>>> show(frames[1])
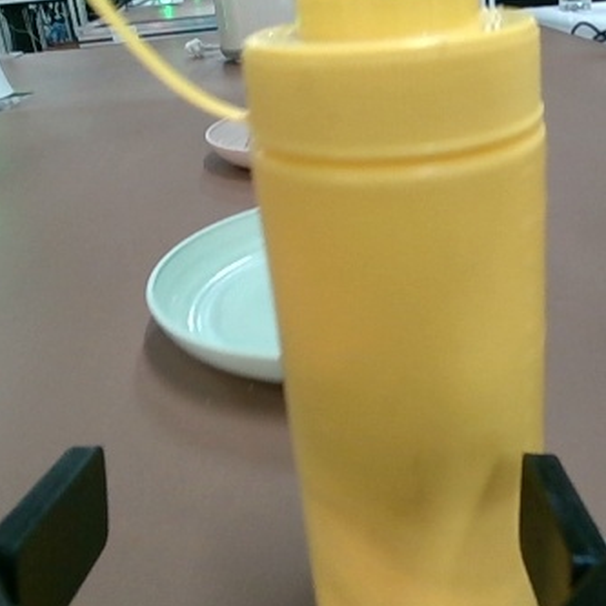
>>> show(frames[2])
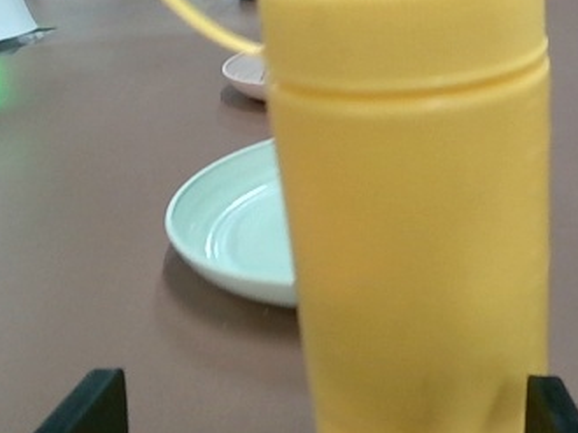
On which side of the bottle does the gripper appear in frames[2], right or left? left
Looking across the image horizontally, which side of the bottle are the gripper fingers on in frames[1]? left
